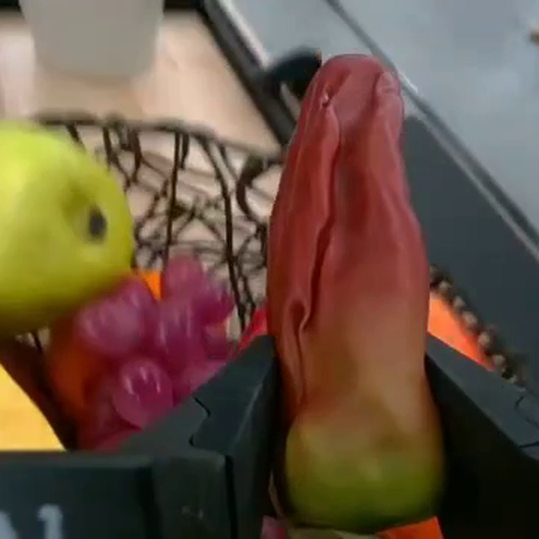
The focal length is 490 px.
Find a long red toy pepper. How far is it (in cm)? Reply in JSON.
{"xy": [349, 255], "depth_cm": 8.9}
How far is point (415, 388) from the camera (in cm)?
8.3
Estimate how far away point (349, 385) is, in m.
0.082
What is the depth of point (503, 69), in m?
2.874
